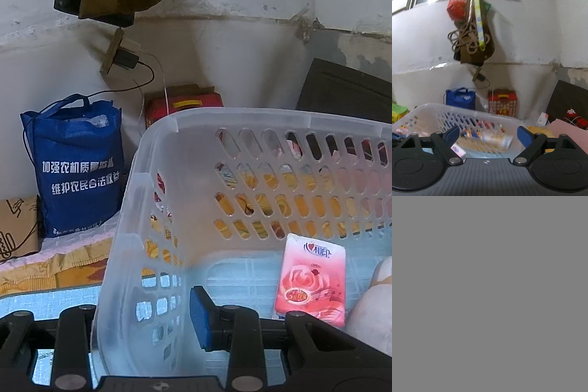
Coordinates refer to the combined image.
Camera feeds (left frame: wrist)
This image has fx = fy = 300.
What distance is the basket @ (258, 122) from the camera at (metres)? Depth: 0.194m.
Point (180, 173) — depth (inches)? Maybe 8.0in.
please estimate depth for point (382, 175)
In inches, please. That's 8.7in.
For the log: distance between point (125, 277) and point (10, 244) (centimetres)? My estimate is 78.7cm.
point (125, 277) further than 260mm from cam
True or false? False
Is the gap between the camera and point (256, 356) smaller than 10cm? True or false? True
